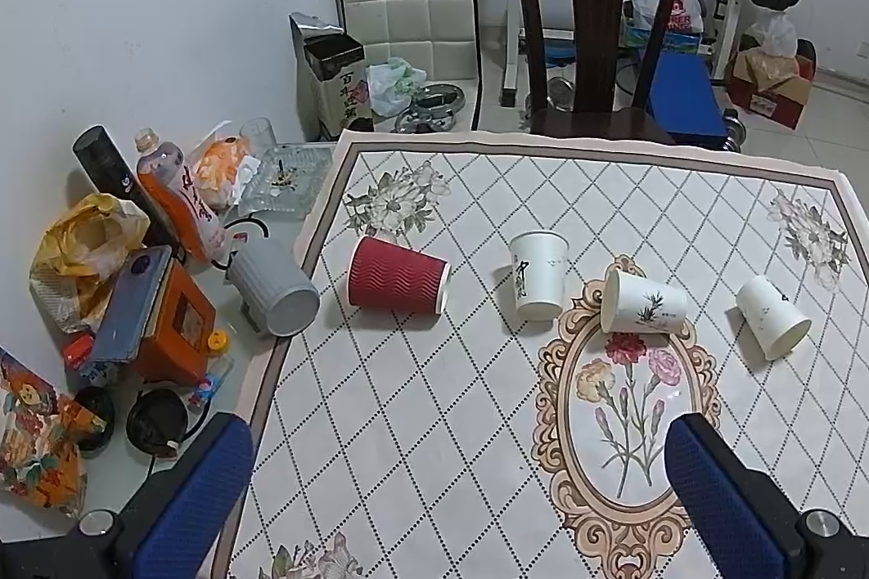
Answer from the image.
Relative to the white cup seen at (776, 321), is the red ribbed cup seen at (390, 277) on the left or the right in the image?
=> left
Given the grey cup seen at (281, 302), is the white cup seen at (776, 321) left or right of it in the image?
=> right
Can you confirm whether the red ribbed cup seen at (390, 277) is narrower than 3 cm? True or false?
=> False
